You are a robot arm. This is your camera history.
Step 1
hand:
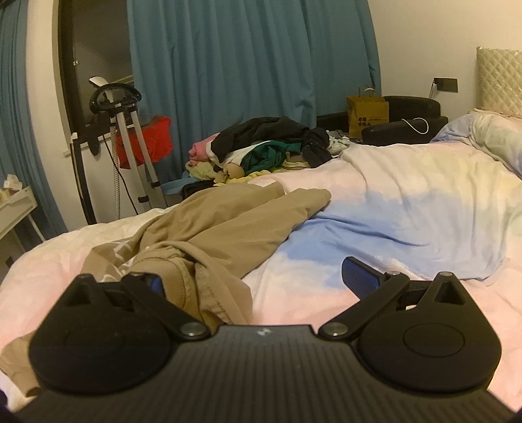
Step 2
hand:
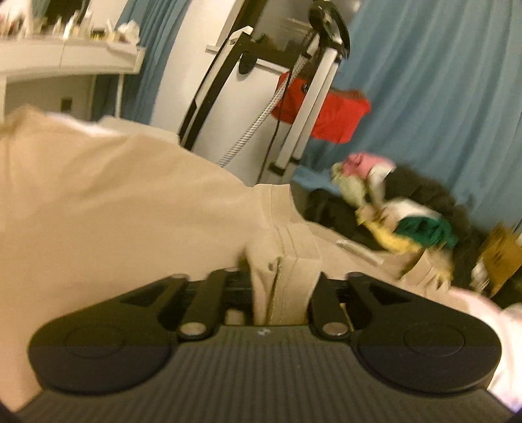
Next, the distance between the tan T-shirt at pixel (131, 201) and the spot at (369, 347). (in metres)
0.15 m
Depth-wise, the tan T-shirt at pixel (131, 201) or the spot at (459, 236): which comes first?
the tan T-shirt at pixel (131, 201)
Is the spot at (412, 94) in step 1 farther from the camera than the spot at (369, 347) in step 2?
yep
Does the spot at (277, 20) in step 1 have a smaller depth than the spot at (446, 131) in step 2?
nope
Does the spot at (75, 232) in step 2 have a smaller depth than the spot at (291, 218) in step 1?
yep
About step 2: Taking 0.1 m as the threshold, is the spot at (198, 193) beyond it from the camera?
yep
